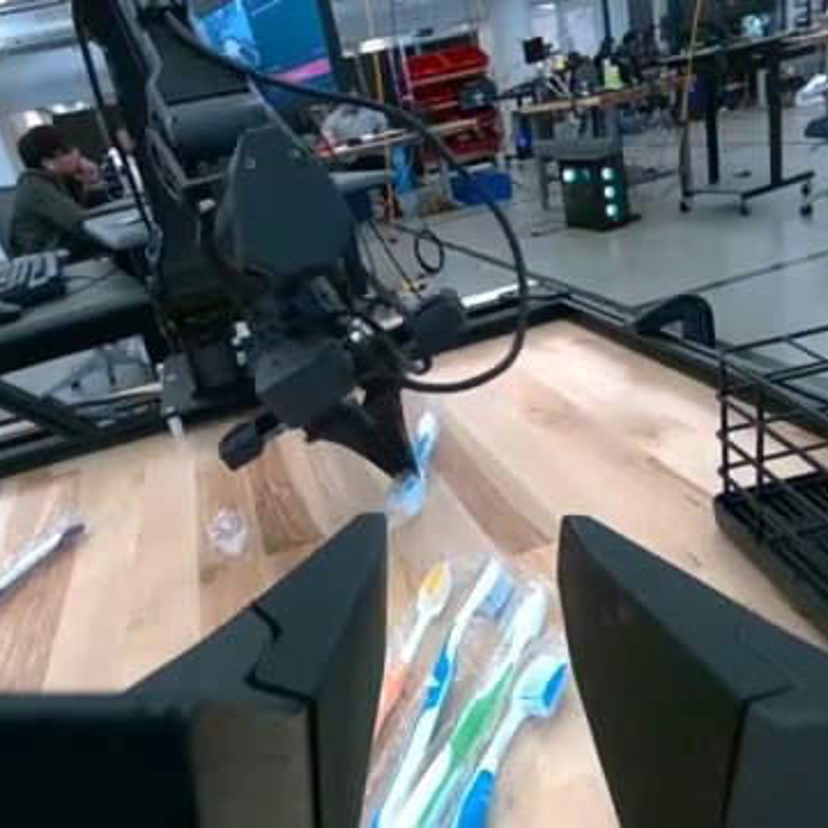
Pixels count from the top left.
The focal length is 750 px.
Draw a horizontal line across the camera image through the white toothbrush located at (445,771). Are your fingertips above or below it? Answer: The fingertips appear above the white toothbrush located at (445,771) in the camera image.
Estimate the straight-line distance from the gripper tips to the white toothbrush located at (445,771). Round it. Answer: The straight-line distance between the gripper tips and the white toothbrush located at (445,771) is 0.22 meters.
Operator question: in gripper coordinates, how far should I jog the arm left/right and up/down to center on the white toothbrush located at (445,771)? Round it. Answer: Aligning the claw with the white toothbrush located at (445,771) in the tool frame takes 0.01 meters right and 0.18 meters down.
